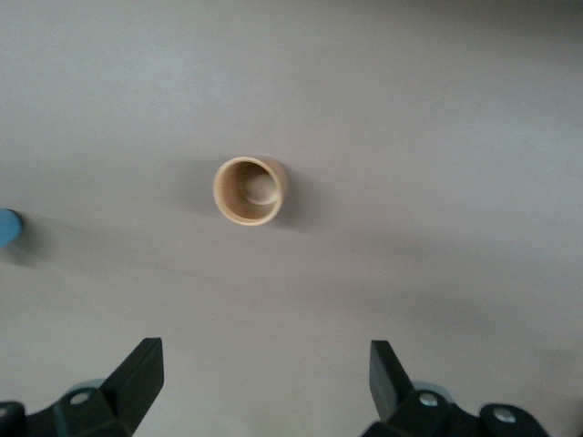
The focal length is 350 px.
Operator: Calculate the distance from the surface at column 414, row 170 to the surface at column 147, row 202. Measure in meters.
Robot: 0.417 m.
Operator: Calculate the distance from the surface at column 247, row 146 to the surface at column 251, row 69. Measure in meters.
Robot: 0.109 m.
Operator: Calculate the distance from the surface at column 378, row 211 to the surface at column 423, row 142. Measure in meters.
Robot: 0.120 m.
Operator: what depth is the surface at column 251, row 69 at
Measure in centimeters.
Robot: 50.7 cm.
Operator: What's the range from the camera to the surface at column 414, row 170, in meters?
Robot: 0.525 m.
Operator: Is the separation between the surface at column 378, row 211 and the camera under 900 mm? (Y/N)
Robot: Y.
